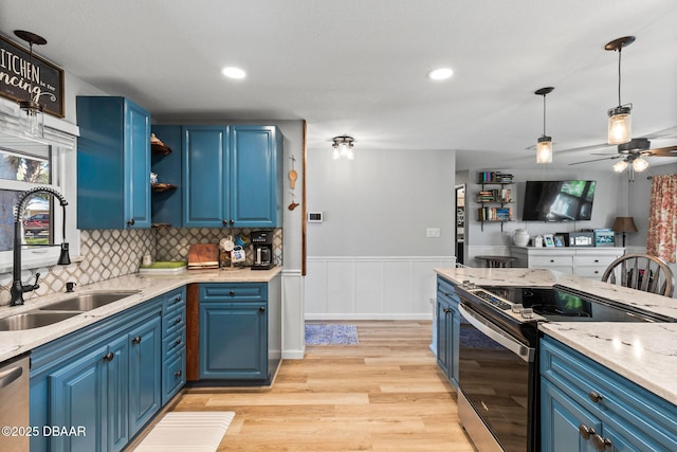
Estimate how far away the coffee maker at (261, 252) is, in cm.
331.4
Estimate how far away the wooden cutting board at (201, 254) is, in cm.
333.2
